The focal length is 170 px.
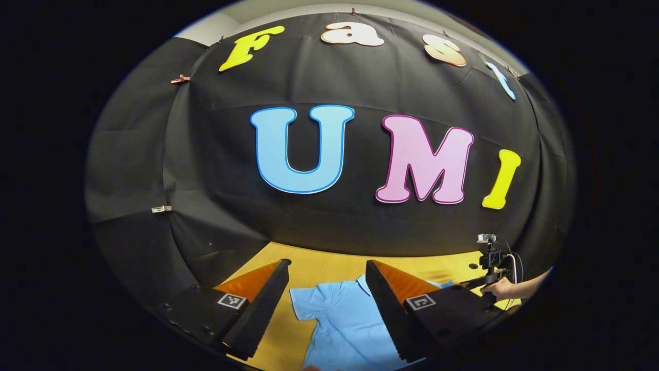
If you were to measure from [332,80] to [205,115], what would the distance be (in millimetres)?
539

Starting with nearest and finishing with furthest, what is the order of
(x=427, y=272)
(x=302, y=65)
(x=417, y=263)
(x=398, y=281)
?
(x=398, y=281) < (x=302, y=65) < (x=427, y=272) < (x=417, y=263)

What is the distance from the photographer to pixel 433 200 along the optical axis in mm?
503

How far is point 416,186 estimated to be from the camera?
0.49 m

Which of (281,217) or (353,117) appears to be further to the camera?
(281,217)

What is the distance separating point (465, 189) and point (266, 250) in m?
0.89

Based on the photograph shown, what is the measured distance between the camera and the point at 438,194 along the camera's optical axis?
1.613 ft

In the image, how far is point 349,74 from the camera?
1.346ft

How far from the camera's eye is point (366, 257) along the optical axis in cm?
67.2

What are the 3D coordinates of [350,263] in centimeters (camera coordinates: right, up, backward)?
(7.2, -35.1, -63.4)

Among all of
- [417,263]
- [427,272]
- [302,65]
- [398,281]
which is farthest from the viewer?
[417,263]

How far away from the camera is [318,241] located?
0.66 m

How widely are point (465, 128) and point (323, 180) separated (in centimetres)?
55.2

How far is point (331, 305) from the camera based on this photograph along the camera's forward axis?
1.239 feet

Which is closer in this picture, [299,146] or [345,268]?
[299,146]

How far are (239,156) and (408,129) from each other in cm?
57.8

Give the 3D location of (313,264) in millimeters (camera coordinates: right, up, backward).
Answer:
(-79, -348, -617)

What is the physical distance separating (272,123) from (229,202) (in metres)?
0.43

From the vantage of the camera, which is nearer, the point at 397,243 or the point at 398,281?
the point at 398,281

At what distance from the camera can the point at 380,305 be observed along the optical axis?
9.0cm

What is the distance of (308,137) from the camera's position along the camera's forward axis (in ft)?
1.55

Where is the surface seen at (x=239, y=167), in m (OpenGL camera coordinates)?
(-0.347, 0.092, -0.546)

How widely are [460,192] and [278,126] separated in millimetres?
679
